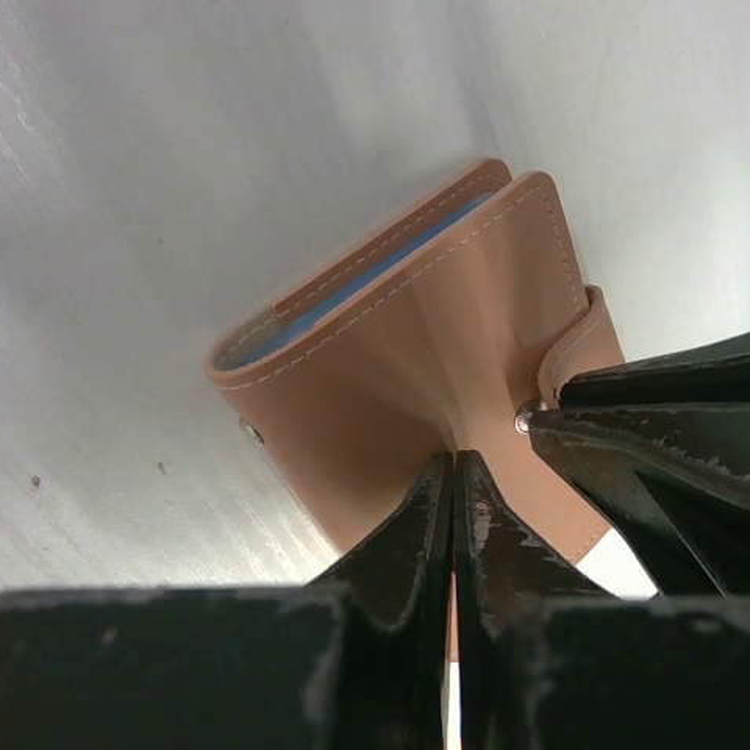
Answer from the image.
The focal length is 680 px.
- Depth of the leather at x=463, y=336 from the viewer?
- 137 mm
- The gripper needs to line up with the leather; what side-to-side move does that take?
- 2 mm right
